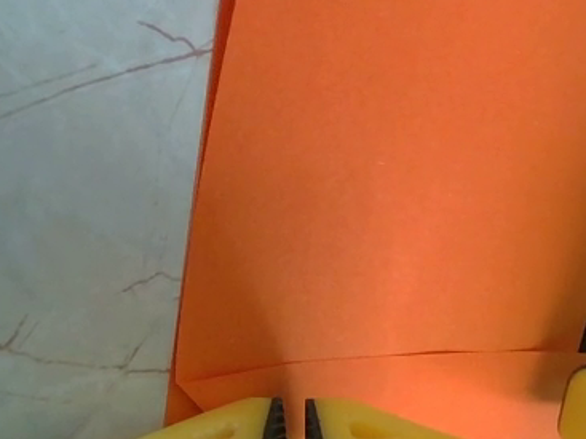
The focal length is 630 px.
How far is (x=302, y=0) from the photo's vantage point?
0.081 m

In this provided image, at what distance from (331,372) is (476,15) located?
2.45 inches

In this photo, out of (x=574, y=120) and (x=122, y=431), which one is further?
(x=574, y=120)

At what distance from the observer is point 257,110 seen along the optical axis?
81mm

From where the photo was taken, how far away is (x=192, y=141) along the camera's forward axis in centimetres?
7.6

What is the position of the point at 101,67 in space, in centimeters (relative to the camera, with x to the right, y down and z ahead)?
(-2.1, -1.7, 6.8)

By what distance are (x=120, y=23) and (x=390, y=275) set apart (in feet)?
0.190

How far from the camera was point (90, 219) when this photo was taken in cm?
7.1

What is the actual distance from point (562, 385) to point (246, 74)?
0.110 m

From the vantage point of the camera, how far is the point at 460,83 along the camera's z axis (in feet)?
0.337

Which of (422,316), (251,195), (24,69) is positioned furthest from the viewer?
(422,316)

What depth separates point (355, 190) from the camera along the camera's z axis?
0.309 ft

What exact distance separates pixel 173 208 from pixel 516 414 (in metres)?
0.097

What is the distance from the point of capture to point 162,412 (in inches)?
3.27

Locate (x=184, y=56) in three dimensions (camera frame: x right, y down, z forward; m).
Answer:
(-0.013, -0.019, 0.073)

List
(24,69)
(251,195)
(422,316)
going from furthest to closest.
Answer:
(422,316) → (251,195) → (24,69)

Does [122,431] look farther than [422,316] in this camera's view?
No

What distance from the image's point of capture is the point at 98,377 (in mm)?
76

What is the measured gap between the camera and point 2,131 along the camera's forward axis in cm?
6.3

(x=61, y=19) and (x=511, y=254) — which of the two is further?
(x=511, y=254)

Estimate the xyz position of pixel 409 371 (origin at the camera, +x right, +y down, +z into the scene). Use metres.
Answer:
(0.020, 0.026, 0.111)

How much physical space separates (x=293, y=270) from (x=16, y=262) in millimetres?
38

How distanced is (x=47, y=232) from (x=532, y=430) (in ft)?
0.389
